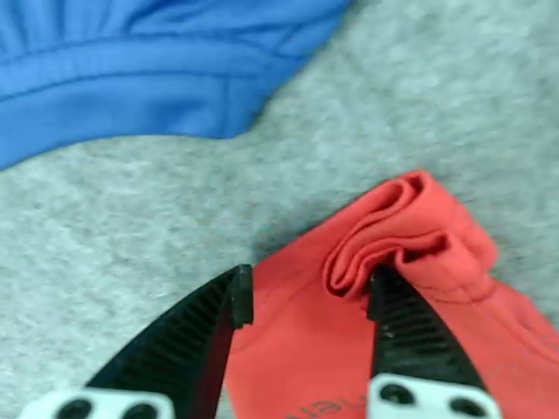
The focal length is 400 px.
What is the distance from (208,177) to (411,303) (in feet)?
0.20

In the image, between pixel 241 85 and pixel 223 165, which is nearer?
pixel 241 85

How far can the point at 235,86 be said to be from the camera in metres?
0.08

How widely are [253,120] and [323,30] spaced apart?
0.03 m

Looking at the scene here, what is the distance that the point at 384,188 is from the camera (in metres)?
0.10

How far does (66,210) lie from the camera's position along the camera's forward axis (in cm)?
12.1

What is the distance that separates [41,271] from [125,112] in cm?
8.1

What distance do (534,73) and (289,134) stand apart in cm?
5.3

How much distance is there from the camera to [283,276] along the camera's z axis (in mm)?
121

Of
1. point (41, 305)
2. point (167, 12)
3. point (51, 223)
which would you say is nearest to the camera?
point (167, 12)

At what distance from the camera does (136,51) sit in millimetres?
80

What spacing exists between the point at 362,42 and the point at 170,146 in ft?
0.17

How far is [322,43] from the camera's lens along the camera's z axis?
8.4cm

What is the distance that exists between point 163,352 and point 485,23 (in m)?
0.10

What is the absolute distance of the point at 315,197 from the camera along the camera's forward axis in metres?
0.11

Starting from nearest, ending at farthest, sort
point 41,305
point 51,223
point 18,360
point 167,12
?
point 167,12, point 51,223, point 41,305, point 18,360

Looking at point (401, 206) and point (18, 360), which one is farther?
point (18, 360)

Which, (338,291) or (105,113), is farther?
(338,291)

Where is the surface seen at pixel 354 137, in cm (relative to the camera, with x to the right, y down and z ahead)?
(2.0, -1.7, 9.6)

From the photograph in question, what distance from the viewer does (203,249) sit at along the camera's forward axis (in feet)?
0.41

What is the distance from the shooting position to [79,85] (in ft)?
0.29

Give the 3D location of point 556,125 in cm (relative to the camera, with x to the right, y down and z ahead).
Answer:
(6.4, -1.8, 8.9)

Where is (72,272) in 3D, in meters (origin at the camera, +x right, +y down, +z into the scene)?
(-0.069, 0.023, 0.138)
